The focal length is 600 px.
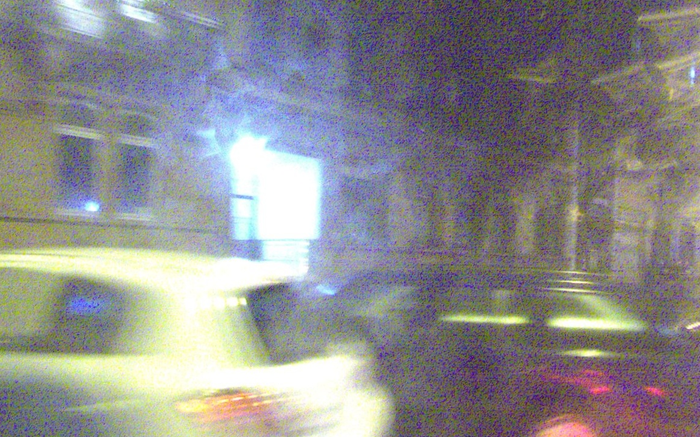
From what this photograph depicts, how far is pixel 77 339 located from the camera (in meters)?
2.92

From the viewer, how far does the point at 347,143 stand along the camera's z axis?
15.7 metres

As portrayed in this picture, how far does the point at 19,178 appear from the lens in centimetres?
1012

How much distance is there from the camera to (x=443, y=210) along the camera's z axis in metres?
18.4

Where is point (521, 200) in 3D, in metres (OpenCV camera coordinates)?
(5.88, -0.55, 21.39)

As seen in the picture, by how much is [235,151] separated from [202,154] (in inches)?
112

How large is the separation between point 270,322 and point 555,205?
2274 cm

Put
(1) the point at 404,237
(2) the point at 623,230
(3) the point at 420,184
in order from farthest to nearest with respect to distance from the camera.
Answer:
(2) the point at 623,230
(3) the point at 420,184
(1) the point at 404,237

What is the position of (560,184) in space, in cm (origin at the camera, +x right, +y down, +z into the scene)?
(791, -118, 2355)

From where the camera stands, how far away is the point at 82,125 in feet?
36.6

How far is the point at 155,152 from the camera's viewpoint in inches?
476

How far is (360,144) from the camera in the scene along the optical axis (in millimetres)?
16066

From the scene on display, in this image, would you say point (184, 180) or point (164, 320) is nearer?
point (164, 320)

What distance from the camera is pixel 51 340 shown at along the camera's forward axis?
2.80 meters

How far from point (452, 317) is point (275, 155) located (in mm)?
11274

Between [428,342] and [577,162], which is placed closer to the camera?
[428,342]

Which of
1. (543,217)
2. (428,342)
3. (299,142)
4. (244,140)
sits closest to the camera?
(428,342)

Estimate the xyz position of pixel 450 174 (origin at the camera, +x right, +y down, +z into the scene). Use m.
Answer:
(3.02, -1.25, 18.63)

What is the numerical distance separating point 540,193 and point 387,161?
843 cm

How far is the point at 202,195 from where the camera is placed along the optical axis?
12.6 metres

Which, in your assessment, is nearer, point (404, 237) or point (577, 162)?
point (404, 237)

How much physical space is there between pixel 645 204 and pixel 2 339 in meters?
30.5

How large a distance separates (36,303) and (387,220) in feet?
46.9
